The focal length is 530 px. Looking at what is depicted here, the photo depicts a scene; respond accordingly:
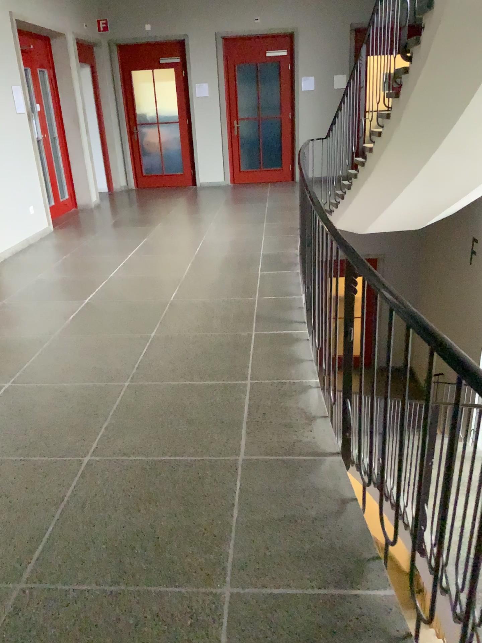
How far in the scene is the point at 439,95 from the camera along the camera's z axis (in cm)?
370

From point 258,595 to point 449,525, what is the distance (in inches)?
33.5

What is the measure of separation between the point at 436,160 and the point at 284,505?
11.5 ft

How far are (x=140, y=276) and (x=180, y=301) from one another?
0.79 m

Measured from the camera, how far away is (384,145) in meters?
4.57

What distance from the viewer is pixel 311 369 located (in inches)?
120

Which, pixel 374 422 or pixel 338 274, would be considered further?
pixel 338 274

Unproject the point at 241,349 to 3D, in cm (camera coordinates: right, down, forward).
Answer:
(1, 22, 334)

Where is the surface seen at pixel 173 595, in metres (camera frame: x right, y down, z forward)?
(-0.21, 0.89, 1.69)

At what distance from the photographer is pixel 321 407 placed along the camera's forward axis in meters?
2.67

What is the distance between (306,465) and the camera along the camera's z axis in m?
2.26

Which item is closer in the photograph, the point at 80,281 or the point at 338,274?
the point at 338,274

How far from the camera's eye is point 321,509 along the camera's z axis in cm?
201

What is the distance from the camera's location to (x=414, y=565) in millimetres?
1548

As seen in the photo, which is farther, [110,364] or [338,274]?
[110,364]

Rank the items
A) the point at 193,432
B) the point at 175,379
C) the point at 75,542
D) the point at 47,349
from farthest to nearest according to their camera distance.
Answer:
1. the point at 47,349
2. the point at 175,379
3. the point at 193,432
4. the point at 75,542

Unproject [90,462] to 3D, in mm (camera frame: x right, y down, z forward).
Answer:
(-654, 646, 2334)

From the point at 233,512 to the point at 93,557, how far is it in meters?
0.52

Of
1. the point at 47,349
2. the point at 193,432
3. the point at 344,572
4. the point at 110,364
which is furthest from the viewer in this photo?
the point at 47,349

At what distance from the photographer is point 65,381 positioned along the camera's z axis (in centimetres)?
303

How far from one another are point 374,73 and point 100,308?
316 cm

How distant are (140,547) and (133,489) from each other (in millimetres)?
314

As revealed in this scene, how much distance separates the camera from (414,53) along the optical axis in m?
3.60
